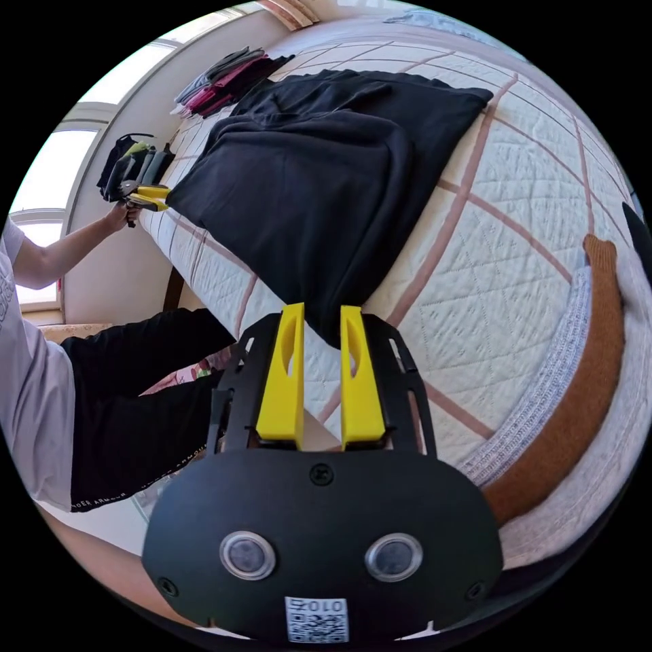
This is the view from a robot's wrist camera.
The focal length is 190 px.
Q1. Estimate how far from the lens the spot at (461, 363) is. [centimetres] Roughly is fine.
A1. Maybe 15 cm.

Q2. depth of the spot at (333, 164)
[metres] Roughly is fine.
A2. Depth: 0.16 m.

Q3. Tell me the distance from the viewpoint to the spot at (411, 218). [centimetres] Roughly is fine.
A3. Its depth is about 15 cm.

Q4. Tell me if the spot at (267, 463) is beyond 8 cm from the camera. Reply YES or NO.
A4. NO.

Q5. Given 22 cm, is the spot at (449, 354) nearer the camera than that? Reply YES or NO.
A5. YES.

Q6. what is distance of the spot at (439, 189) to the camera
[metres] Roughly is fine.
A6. Around 0.14 m.

